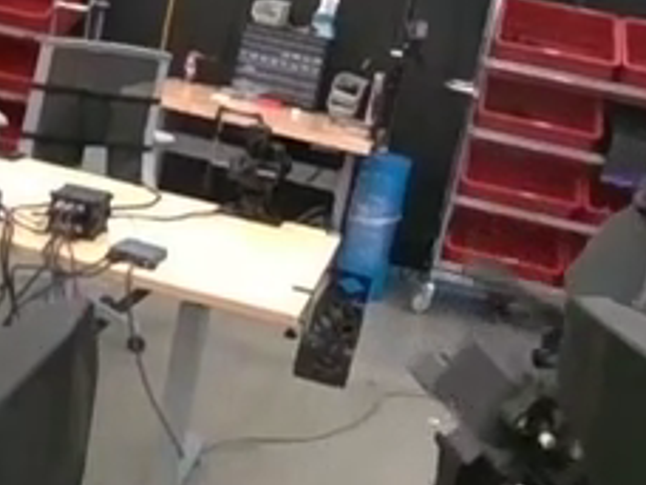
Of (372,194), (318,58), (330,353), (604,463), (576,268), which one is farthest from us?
(318,58)

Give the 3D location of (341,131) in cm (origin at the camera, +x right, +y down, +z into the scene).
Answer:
(7.9, -53.1, 437.3)

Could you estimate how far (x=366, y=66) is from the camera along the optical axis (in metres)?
4.817

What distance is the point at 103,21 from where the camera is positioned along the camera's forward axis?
5.002 m

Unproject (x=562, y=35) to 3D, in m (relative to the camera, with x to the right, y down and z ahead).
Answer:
(1.172, -1.026, 4.567)

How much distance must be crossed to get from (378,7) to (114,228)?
293.3 centimetres

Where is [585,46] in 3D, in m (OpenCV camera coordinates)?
(1.277, -0.966, 4.555)

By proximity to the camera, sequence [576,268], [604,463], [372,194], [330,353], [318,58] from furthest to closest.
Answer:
[318,58]
[372,194]
[330,353]
[576,268]
[604,463]

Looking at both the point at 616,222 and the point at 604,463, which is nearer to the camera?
the point at 604,463

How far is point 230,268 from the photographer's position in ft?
7.046

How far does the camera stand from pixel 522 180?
455.1 cm

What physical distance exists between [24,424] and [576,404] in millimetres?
60

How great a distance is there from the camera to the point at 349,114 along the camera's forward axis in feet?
15.379

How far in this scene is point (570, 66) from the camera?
4441 mm

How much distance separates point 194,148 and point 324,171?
63.5 cm

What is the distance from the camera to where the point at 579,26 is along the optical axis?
4.556 meters

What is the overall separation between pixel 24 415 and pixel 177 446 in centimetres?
259.7

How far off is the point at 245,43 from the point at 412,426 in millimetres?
2437

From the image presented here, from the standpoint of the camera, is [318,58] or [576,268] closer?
[576,268]

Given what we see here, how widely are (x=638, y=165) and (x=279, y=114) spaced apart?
1.711 meters

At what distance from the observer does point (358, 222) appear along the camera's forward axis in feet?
13.401

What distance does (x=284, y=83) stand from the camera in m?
4.892

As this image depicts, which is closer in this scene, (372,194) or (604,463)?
(604,463)
